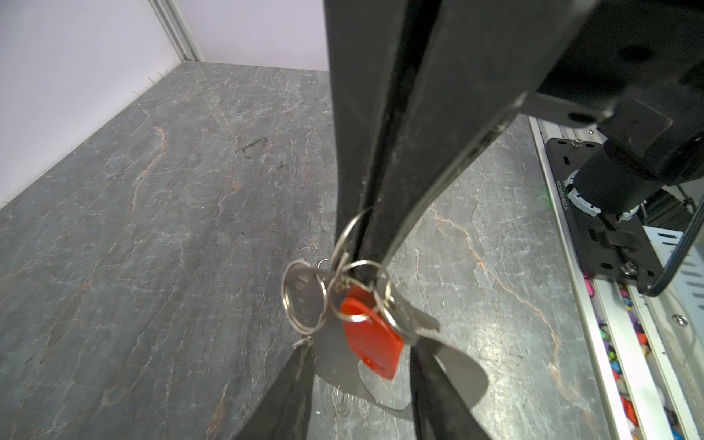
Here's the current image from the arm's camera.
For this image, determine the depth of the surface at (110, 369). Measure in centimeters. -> Its depth is about 22.1 centimeters.
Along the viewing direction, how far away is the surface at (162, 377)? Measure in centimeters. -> About 21.5 centimeters.
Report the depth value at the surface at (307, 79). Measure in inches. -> The camera is 19.1 inches from the surface at (307, 79).
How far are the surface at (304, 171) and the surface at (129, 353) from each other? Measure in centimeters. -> Around 25.4 centimeters.
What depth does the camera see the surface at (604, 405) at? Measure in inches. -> Roughly 7.7 inches.
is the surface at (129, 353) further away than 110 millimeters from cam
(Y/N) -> Y
